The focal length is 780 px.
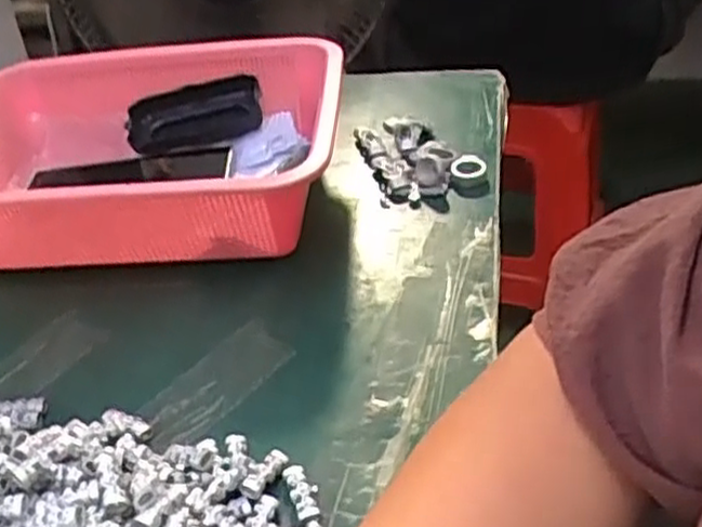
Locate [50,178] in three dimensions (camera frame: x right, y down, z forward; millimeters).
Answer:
(-240, -68, 606)

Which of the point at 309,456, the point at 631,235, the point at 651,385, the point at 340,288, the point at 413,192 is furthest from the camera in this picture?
the point at 413,192

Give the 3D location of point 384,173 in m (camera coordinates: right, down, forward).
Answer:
(0.025, -0.068, 0.591)

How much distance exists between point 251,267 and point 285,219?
55 mm

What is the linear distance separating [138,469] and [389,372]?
14.6 cm

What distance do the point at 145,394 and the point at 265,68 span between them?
0.283 metres

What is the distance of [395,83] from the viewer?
731 mm

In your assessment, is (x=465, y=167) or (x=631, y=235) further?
(x=465, y=167)

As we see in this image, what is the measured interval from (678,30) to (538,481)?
1389 mm

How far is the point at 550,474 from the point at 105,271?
0.355 m

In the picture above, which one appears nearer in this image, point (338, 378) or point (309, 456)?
point (309, 456)

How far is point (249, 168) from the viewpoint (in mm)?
584

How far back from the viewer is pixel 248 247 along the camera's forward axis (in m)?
0.508

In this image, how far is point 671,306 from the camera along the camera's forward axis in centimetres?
27.0

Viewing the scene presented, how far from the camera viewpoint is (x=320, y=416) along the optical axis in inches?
16.47

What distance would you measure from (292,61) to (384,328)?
0.803 feet

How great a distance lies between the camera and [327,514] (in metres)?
0.365

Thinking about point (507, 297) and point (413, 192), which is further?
point (507, 297)

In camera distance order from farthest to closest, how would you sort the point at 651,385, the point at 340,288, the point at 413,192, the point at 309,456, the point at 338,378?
1. the point at 413,192
2. the point at 340,288
3. the point at 338,378
4. the point at 309,456
5. the point at 651,385

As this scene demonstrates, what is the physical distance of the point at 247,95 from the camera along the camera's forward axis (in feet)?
1.998

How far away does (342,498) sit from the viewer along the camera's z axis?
374mm

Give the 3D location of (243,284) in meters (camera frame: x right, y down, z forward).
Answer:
(-0.071, 0.014, 0.514)

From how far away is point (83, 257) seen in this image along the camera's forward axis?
52.2 cm
